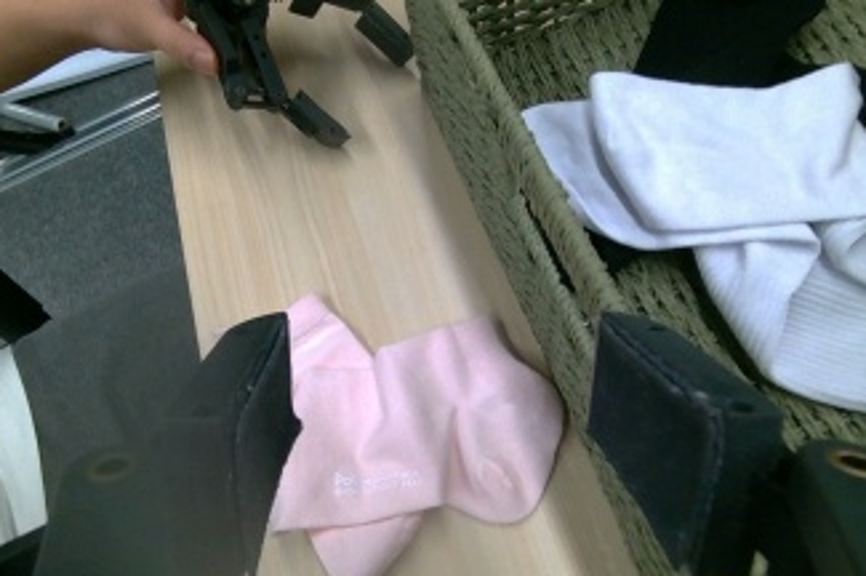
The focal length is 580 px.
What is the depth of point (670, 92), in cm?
28.1
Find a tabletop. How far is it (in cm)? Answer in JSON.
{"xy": [337, 225], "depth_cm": 34.0}
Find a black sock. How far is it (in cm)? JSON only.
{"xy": [718, 41], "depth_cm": 30.8}
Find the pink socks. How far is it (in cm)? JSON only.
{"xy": [414, 430], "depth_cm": 26.5}
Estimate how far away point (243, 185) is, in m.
0.37
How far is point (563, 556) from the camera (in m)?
0.25
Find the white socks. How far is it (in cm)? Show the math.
Pixel: (763, 201)
Opposite edges: (708, 287), (859, 107)
Span in pixels = √((859 - 708)² + (287 - 107)²) = 235 px
Physical span ≈ 10.9 cm
Depth = focal length · physical span / span in pixels = 580 · 10.9 / 235 = 26.9 cm
